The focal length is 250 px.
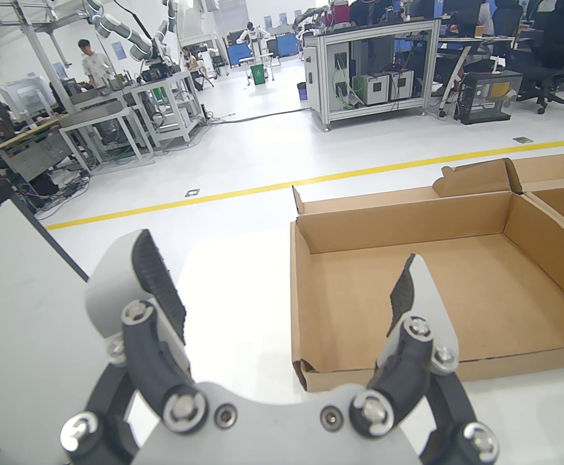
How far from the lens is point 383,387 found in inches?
2.54

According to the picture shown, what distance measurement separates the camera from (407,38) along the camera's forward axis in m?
2.826

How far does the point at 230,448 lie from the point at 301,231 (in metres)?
0.342

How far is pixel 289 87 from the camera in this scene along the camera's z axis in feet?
15.686

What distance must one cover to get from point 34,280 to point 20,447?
257mm

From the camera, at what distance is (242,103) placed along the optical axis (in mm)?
4570

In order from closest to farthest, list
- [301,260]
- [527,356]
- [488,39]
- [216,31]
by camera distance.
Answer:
[527,356] → [301,260] → [488,39] → [216,31]

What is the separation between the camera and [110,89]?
320.5cm

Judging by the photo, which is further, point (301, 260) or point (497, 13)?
point (497, 13)

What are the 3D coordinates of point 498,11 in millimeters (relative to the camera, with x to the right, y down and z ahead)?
(2166, -2223, 2315)

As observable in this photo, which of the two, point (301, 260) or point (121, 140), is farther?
point (121, 140)

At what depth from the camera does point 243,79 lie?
600.0 centimetres

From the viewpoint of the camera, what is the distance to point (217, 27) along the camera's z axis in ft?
18.706

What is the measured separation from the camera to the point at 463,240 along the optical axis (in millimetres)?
368

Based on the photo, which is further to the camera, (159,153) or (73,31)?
(73,31)

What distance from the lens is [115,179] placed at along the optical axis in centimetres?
293.8

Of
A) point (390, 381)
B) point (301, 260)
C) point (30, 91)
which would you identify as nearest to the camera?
point (390, 381)

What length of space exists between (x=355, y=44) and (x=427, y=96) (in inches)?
39.52

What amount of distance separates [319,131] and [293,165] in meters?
0.859

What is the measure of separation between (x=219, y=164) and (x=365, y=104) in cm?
182.5

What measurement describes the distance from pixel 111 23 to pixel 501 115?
13.520 ft

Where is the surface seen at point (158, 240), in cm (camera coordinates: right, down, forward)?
(-91.8, 6.0, 182.9)

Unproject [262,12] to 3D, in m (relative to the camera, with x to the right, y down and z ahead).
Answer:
(-0.410, -4.543, 5.103)
